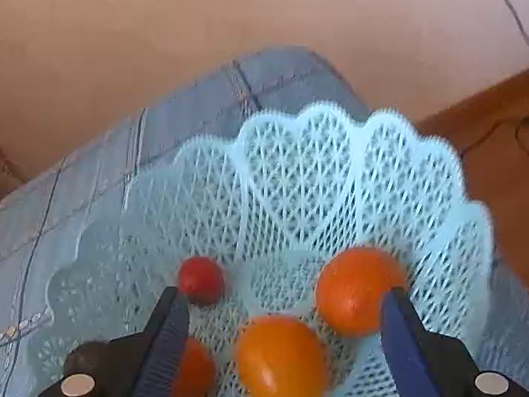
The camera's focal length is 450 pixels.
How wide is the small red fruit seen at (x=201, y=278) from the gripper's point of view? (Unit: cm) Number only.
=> 2.5
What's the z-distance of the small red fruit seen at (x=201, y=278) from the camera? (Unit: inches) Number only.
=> 9.2
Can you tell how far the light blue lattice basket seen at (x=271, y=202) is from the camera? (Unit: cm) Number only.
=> 26.3
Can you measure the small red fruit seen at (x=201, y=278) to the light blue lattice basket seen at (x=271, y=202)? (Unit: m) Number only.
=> 0.061
